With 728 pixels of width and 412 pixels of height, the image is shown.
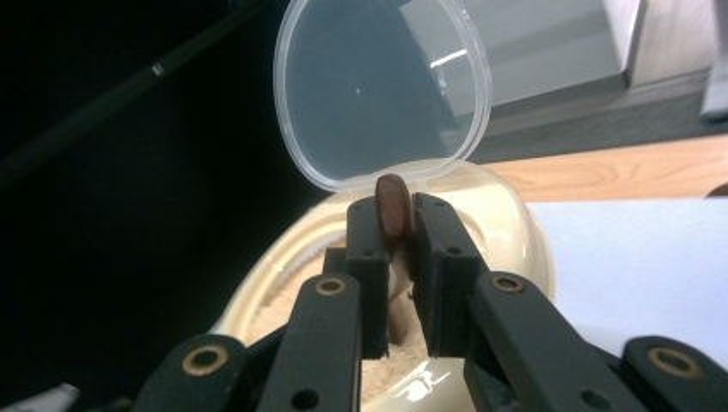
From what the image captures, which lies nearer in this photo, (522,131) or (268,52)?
(268,52)

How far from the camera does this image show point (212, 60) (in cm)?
121.7

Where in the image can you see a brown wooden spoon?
(392, 206)

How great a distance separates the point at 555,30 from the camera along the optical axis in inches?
61.00

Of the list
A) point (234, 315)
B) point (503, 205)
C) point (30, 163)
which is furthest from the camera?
point (30, 163)

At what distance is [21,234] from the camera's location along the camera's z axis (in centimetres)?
91.2

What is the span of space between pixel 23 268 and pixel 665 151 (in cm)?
128.2

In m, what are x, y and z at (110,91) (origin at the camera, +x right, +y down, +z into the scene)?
(-0.704, -0.316, 1.032)

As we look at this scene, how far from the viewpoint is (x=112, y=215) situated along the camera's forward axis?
104.1 cm

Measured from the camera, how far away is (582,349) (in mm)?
54

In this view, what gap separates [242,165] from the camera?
1292 mm

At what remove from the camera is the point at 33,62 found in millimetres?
925

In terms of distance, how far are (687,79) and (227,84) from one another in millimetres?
1682

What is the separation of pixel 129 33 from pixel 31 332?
2.757ft

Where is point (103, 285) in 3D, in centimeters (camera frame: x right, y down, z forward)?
(-72.4, 22.5, 103.4)

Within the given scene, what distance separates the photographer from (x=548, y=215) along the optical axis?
1.180 ft

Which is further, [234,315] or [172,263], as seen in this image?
[172,263]

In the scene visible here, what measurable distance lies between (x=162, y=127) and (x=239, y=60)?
0.357m
